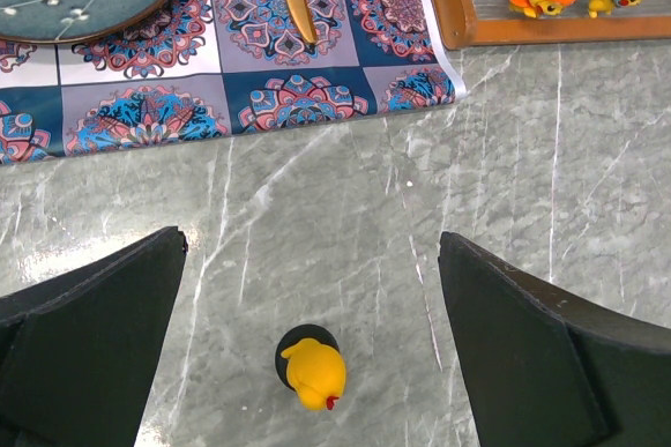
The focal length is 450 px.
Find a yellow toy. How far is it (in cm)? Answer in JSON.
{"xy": [311, 367], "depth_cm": 27.2}
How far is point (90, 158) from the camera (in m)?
0.318
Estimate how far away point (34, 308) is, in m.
0.079
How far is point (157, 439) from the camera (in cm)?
29.1
